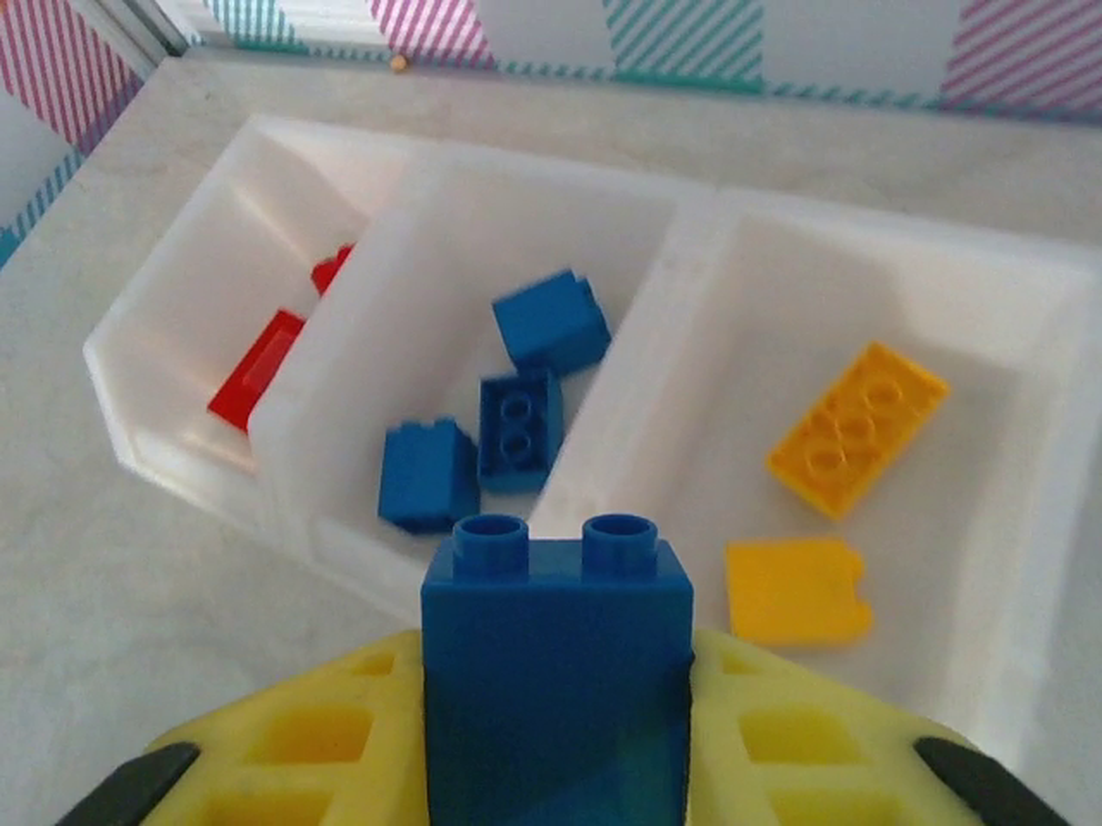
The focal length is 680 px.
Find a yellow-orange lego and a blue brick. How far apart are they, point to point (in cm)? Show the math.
Yellow-orange lego: at (858, 429), depth: about 24.4 cm
Blue brick: at (431, 463), depth: about 27.4 cm
Difference across the image: about 16.0 cm
Depth difference = 27.4 - 24.4 = 3.0 cm
Total distance = sqrt(difference across the image^2 + depth difference^2) = sqrt(16.0^2 + 3.0^2) = 16.3 cm
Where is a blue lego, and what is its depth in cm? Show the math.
Location: (557, 641)
Opposite edges: (426, 670), (689, 670)
Size in pixels = 689 - 426 = 263 px
Real size: about 3.0 cm
Depth = focal length * real size / size in pixels = 680 * 3.0 / 263 = 7.8 cm
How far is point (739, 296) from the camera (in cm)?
25.6
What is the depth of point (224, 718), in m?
0.068
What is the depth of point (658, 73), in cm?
39.0
